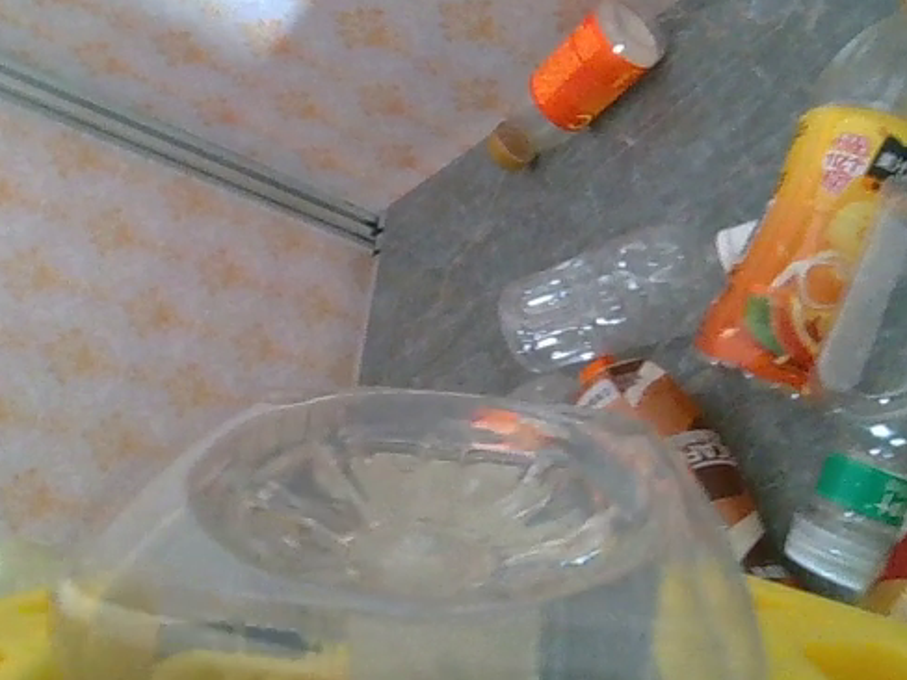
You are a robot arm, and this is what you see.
wrist image vertical delta from the gripper's centerline to the orange juice bottle at (900, 90):
Up by 2.8 cm.
the orange juice bottle at (900, 90) left/right of gripper:
Right.
tool tip to the orange juice bottle at (900, 90) along axis:
25.1 cm.
